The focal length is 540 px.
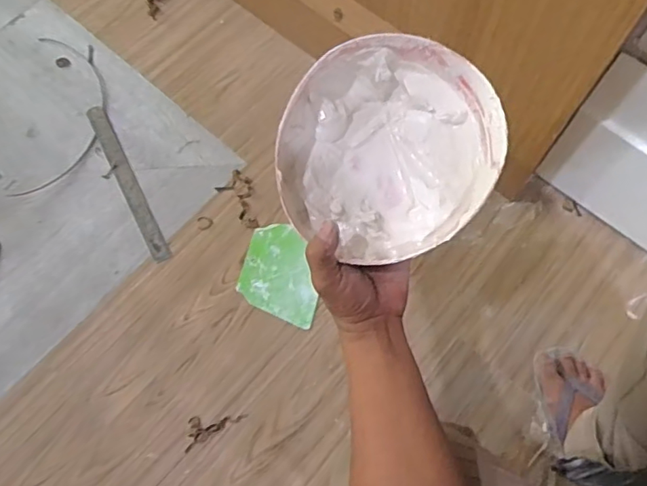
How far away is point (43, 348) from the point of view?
0.86 m

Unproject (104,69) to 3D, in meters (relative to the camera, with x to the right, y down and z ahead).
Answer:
(-0.405, -0.320, 1.003)

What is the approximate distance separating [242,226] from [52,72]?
1.541ft

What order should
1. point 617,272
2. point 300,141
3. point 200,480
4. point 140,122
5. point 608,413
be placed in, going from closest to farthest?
point 300,141, point 608,413, point 200,480, point 617,272, point 140,122

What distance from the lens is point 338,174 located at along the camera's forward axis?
0.52 m

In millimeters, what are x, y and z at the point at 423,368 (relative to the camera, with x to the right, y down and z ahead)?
(149, 186, 808)

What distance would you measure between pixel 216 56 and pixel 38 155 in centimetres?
36.3

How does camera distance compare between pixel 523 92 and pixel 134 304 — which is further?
pixel 134 304

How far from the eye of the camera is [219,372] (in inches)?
32.20

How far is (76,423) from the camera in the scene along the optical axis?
31.74 inches

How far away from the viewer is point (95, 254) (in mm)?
902

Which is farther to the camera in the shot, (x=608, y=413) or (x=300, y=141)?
(x=608, y=413)

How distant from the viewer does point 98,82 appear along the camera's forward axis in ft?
3.26

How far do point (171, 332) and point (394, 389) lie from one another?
1.561ft

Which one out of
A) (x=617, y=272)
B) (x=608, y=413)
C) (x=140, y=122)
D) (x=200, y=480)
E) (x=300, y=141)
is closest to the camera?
(x=300, y=141)

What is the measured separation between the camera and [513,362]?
81.6 cm

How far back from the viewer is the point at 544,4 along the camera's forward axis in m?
0.58

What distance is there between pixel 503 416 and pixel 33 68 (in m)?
1.00

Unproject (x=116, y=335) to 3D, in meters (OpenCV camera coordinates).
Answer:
(-0.327, 0.146, 0.859)

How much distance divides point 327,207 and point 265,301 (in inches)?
14.18

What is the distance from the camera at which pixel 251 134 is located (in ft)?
3.11

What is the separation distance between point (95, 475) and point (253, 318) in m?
0.31

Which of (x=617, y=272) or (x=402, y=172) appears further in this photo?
(x=617, y=272)
